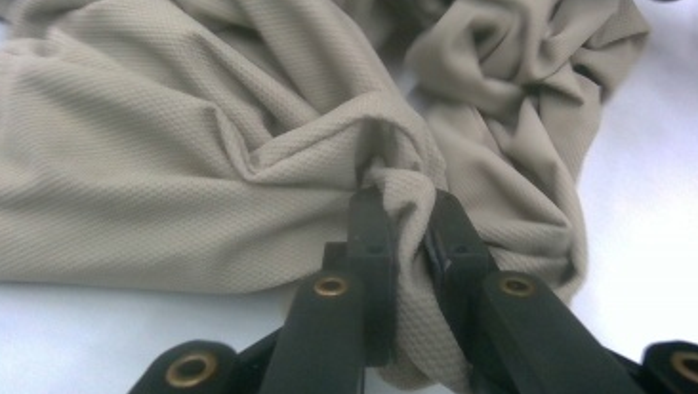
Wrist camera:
cloth visible? Return a boolean. True
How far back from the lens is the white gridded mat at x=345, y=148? I can't spot any white gridded mat.
